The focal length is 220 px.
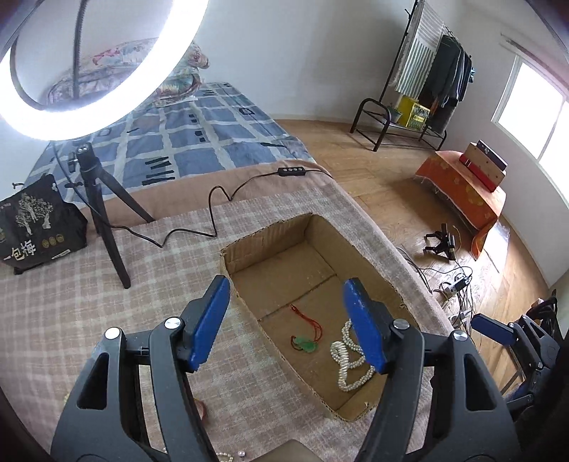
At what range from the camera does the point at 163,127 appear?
61.2 centimetres

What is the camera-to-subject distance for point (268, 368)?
0.226 meters

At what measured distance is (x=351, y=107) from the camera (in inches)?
71.88

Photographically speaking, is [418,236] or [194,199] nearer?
[194,199]

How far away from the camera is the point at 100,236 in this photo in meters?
0.285

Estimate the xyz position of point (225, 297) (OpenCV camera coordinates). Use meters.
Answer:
(-0.030, 0.037, 0.104)

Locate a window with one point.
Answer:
[526, 107]

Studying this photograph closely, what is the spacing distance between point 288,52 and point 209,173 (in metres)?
1.347

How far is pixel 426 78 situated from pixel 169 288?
7.573 ft

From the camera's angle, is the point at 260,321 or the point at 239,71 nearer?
the point at 260,321

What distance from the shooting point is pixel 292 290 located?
30.4cm

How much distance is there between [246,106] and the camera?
2.841ft

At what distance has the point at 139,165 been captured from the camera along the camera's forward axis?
456mm

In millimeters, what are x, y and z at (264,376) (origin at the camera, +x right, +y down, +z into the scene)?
(-26, 185, 217)

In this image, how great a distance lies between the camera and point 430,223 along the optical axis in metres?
1.108

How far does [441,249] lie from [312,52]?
5.131ft

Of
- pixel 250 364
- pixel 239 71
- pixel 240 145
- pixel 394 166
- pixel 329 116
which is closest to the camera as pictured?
pixel 250 364

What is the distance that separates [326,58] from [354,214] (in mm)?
1562
